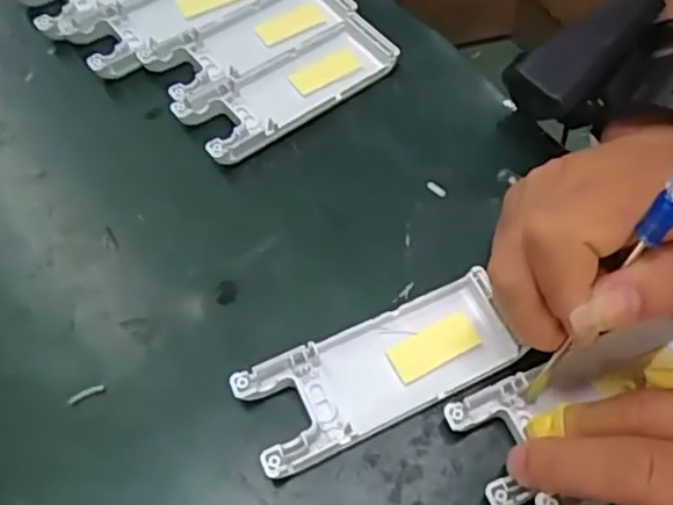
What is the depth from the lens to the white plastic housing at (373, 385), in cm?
25.2
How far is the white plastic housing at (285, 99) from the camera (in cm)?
32.3
